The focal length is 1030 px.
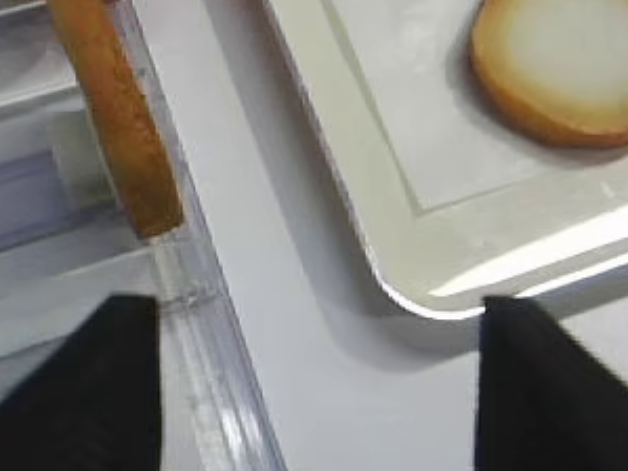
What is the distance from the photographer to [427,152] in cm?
43.2

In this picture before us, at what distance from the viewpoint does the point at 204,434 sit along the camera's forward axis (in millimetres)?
387

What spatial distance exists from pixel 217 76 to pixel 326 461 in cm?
16.7

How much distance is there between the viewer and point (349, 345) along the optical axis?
40.3cm

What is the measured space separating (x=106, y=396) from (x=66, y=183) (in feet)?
1.037

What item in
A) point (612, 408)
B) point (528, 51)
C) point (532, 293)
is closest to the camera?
point (612, 408)

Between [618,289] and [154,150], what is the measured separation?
0.199 meters

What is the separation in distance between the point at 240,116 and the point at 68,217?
0.271 feet

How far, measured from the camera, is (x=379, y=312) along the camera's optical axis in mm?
408

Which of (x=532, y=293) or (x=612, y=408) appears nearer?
(x=612, y=408)

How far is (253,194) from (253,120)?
0.034 meters

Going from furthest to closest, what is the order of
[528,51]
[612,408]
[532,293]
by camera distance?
[528,51], [532,293], [612,408]

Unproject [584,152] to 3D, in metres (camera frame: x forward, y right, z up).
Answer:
(0.436, 0.115, 0.035)

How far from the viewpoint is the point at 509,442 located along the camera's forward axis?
0.347 ft

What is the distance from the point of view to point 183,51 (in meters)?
0.446

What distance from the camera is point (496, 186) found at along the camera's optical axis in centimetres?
42.8

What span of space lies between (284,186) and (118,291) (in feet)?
0.259

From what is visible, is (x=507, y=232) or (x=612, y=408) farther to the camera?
(x=507, y=232)

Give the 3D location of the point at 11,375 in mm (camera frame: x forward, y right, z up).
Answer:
(391, -112, -51)

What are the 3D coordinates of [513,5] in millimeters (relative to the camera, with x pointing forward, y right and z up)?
(441, 87, 100)

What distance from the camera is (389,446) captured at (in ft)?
1.279

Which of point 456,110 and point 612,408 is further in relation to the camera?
point 456,110

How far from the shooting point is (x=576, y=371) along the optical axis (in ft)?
0.323
